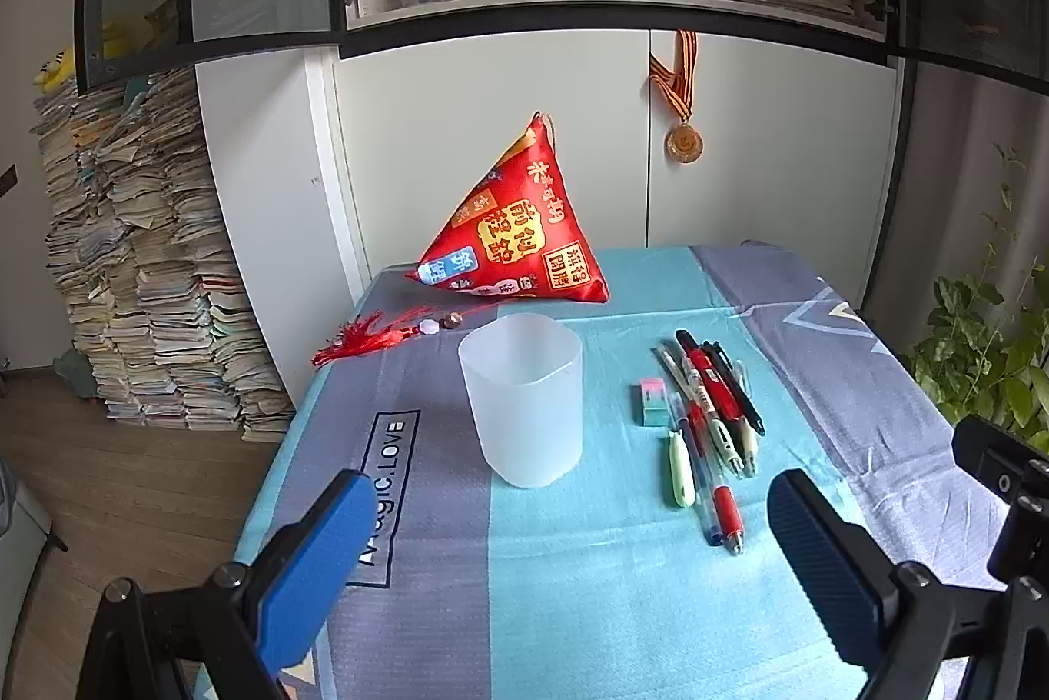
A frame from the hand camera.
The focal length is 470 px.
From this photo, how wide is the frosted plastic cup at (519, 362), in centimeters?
7 centimeters
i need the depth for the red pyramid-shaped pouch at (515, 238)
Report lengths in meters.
0.45 meters
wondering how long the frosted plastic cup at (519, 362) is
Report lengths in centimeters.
11 centimeters
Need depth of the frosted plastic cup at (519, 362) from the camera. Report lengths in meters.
0.32 meters
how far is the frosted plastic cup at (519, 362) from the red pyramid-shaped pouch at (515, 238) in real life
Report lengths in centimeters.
18 centimeters
